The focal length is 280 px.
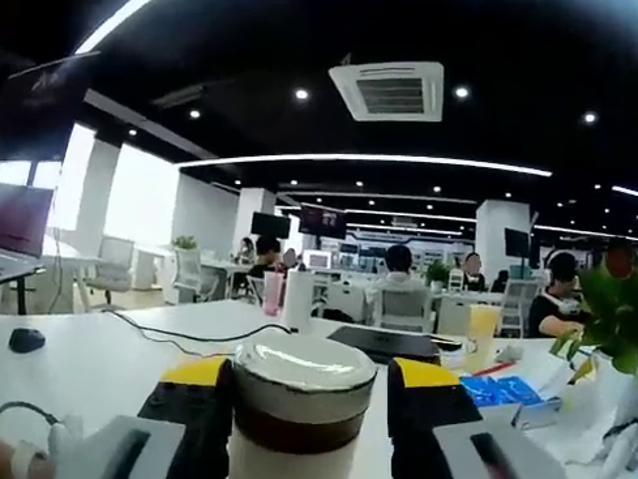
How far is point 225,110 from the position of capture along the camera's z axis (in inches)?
132.25

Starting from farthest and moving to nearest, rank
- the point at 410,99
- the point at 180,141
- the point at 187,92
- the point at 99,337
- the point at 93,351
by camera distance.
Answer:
the point at 180,141 → the point at 187,92 → the point at 410,99 → the point at 99,337 → the point at 93,351

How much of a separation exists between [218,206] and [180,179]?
48.35 inches

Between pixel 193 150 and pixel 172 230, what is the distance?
1.709m

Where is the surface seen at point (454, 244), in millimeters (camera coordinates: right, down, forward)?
(2820, 111, 5238)

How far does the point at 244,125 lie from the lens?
3811 mm

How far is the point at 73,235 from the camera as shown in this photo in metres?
3.042

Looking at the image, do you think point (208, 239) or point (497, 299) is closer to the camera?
point (497, 299)

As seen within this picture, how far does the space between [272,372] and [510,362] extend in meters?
0.853

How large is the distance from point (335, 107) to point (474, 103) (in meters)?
1.661

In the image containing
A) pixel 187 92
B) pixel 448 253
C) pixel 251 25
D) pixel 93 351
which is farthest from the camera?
pixel 448 253

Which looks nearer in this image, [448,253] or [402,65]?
[402,65]

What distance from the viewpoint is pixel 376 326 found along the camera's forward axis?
2244 millimetres

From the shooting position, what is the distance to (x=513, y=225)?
4419mm

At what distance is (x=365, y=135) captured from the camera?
3.674m

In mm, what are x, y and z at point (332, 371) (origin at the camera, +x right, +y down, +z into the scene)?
(5, 49, 94)

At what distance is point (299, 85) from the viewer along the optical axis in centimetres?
273.0

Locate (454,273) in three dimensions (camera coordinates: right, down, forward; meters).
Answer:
(1.470, 0.366, 2.715)

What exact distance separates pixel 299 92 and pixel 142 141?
131.67 inches

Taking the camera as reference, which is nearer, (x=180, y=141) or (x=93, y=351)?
(x=93, y=351)

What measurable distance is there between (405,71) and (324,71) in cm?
91.0

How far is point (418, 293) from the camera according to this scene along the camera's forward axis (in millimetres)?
2119

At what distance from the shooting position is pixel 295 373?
0.293 ft
